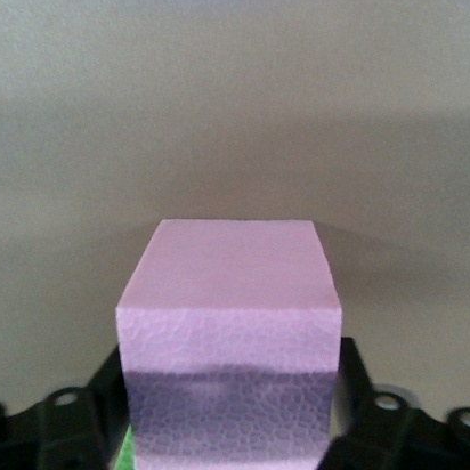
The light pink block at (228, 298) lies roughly 5.6cm from the fingertips.
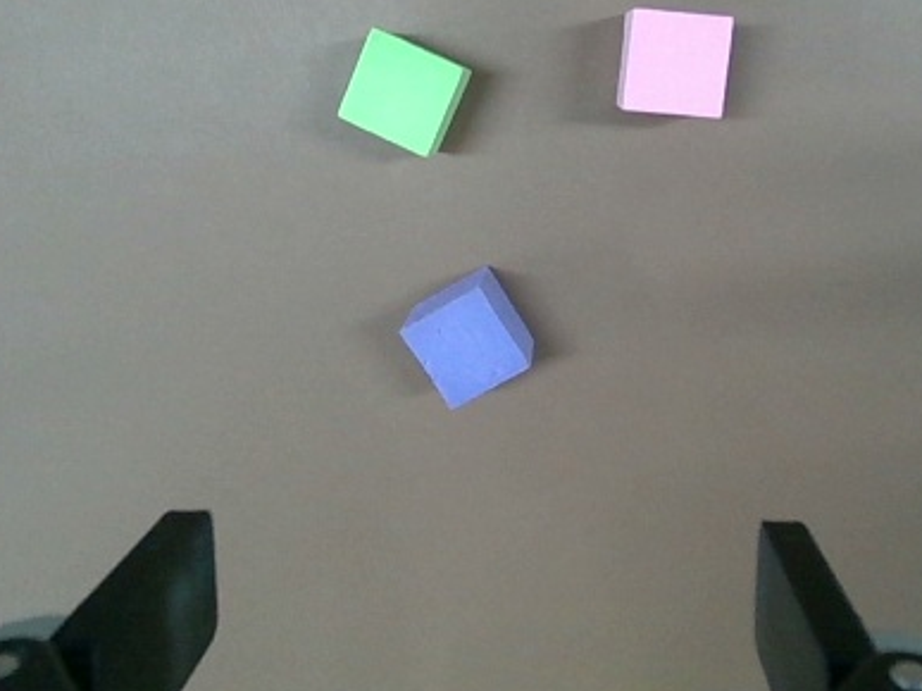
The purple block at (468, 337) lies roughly 41.6cm from the fingertips.
